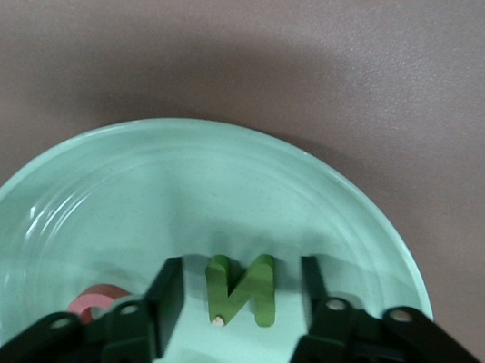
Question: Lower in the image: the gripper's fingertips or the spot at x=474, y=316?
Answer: The spot at x=474, y=316

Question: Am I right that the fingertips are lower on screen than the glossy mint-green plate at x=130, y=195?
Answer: Yes

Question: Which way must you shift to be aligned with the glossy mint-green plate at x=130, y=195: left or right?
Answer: Left

